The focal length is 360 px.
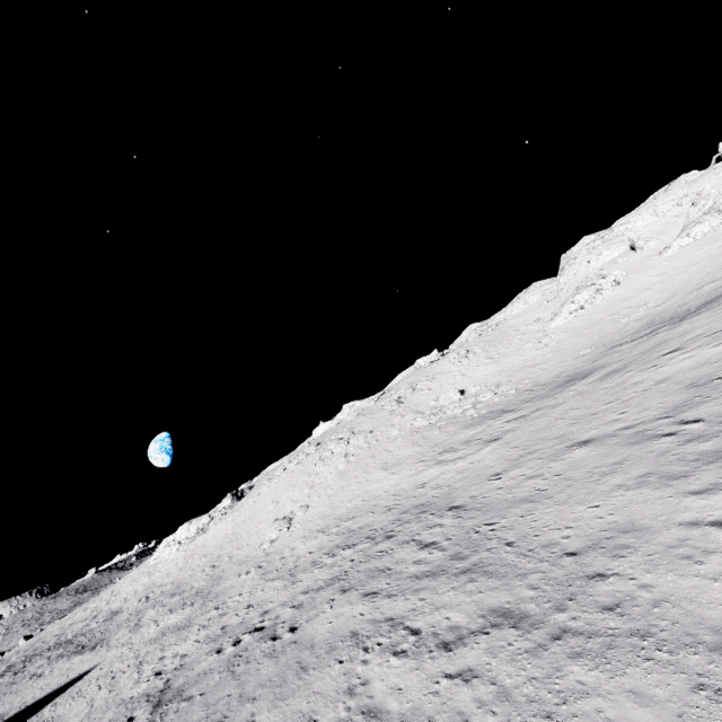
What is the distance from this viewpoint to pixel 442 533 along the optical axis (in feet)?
51.4

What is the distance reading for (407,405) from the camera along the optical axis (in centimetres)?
4491

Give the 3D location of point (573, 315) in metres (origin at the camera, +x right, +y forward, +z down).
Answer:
(26.77, 45.44, -5.75)

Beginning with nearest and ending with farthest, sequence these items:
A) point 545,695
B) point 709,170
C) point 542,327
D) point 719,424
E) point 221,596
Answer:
point 545,695
point 719,424
point 221,596
point 542,327
point 709,170

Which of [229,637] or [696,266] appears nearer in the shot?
[229,637]

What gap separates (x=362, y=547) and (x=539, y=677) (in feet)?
42.1

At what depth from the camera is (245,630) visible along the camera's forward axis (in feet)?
57.5

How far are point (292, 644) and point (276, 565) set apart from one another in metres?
12.9

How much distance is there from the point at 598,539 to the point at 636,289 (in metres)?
42.8

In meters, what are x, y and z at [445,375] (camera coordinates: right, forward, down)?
(11.42, 49.06, 1.92)

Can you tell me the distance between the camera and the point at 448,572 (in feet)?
41.3

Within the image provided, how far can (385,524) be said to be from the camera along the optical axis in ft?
68.5

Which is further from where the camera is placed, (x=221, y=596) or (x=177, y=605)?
(x=177, y=605)

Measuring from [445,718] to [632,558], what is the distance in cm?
591

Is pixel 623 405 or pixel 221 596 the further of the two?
pixel 221 596

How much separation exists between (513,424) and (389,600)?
16.4 metres

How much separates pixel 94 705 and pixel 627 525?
26682 millimetres

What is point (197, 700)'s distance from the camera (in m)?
13.4

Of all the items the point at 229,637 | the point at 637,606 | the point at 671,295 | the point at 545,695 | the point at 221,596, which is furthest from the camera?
the point at 671,295

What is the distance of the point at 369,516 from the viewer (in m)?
24.2

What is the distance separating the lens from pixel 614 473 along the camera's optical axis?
1302 cm

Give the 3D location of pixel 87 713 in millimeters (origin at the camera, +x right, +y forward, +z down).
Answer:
(-13866, 18297, 17868)

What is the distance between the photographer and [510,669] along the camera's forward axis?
7941 mm
